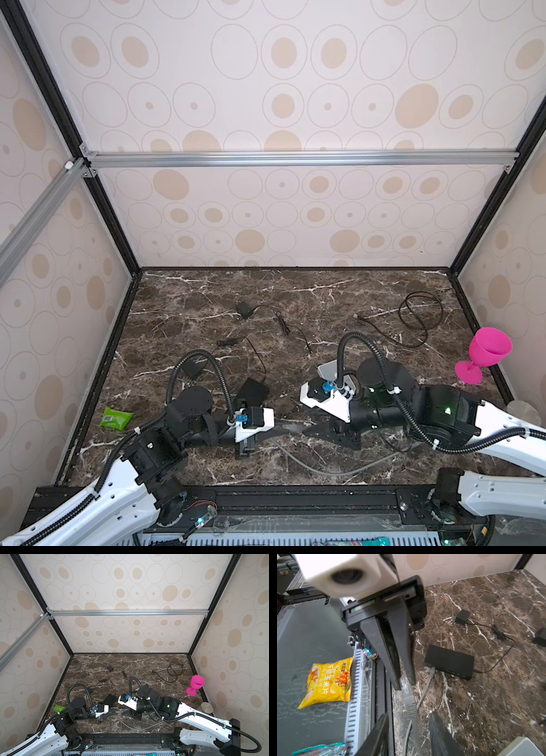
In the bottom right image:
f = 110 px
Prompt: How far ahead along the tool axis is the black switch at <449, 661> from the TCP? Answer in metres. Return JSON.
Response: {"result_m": 0.233}

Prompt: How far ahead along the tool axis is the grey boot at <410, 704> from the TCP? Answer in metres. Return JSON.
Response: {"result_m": 0.026}

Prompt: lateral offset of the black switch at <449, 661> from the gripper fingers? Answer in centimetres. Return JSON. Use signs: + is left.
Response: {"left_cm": -12.3}

